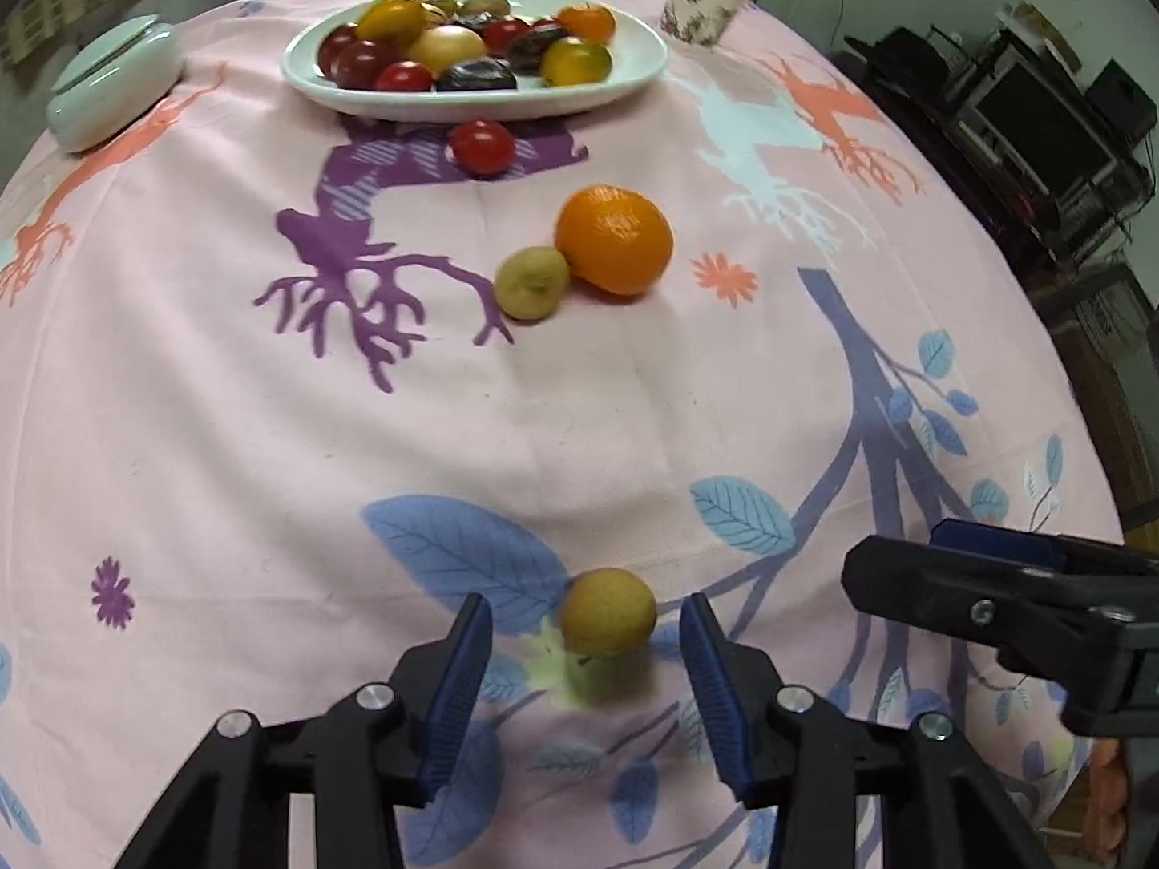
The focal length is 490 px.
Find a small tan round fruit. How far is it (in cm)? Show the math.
Location: (609, 608)
Edges: (559, 617), (656, 606)
Size in the image = sqrt((656 - 559)**2 + (617 - 606)**2) = 98 px
Physical size ~ 2.8 cm
Distance from the camera = focal length * physical size / size in the image = 490 * 2.8 / 98 = 14.0 cm
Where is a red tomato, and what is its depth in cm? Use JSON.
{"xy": [480, 144], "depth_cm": 18.5}
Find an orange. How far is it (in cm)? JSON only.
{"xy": [614, 239], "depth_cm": 16.1}
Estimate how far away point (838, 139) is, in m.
0.279
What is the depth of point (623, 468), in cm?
16.8
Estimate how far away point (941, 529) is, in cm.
16.2
